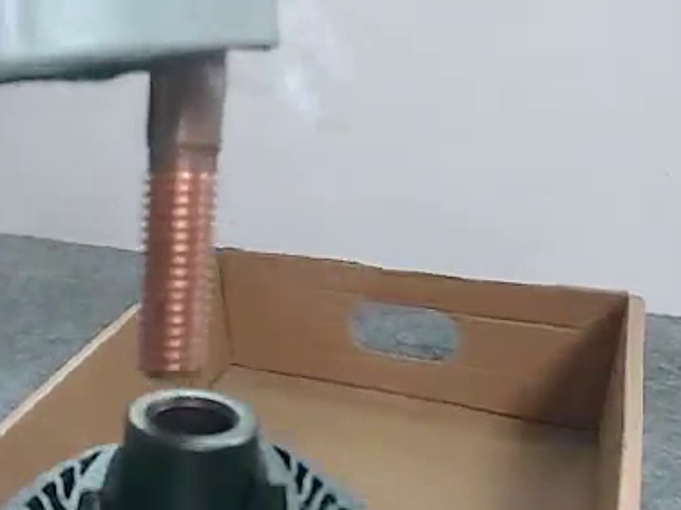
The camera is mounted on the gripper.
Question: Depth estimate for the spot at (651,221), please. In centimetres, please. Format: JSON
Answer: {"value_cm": 43.4}

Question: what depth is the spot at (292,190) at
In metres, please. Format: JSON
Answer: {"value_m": 0.497}

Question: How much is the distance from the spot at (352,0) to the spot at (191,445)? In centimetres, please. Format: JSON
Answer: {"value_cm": 37.1}

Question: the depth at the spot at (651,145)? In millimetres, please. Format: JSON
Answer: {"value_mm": 420}

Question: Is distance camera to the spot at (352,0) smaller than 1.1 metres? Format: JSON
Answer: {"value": true}

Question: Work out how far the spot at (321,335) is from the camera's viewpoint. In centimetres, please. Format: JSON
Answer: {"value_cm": 38.5}

